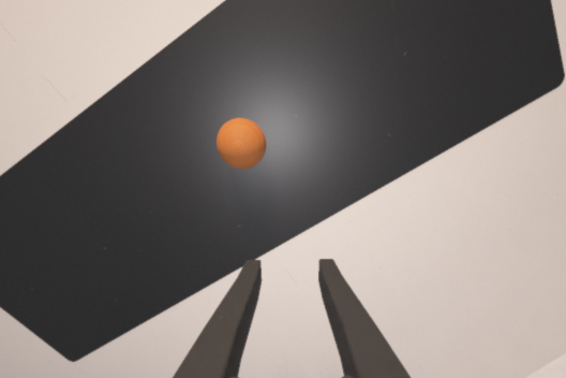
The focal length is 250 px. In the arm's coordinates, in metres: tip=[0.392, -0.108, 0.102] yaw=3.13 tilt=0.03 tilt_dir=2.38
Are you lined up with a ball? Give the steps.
Ball: at (241, 143)
Where the gripper would land: (287, 217)
Gap right in the picture ≈ -0.036 m
Gap up in the picture ≈ 0.080 m
Picture right, in the arm's axes = (cos(yaw), sin(yaw)) = (cos(3.13), sin(3.13)) = (-1.000, 0.012)
Picture up, in the arm's axes = (-sin(yaw), cos(yaw)) = (-0.012, -1.000)
Move = gap right · picture right + gap up · picture up = -0.036 · (-1.000, 0.012) + 0.080 · (-0.012, -1.000) = (0.035, -0.080) m
Goal = tip + move = (0.392, -0.108) + (0.035, -0.080) = (0.427, -0.188) m
Distance to move = √(0.035² + (-0.080)²) = 0.087 m
Lined up (within 0.02 m)? 0.087 ≥ 0.02, so no
